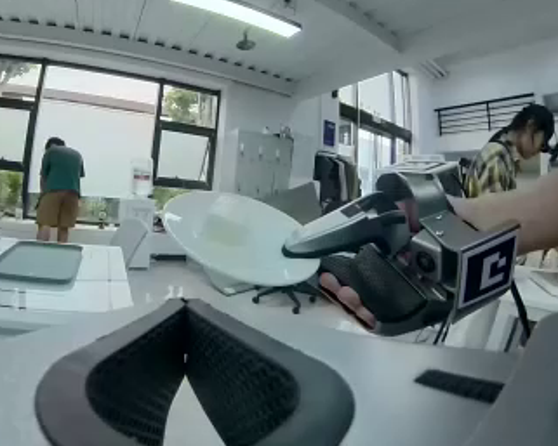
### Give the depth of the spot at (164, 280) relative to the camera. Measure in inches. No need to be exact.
About 108 inches.

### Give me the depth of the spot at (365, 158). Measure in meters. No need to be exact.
6.25 meters.

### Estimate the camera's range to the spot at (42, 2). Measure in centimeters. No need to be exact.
I'd estimate 136 centimeters.

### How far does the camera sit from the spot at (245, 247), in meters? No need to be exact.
Maybe 0.24 meters.

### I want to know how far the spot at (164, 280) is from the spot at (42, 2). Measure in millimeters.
About 3452 millimeters apart.

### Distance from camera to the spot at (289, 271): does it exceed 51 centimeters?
No

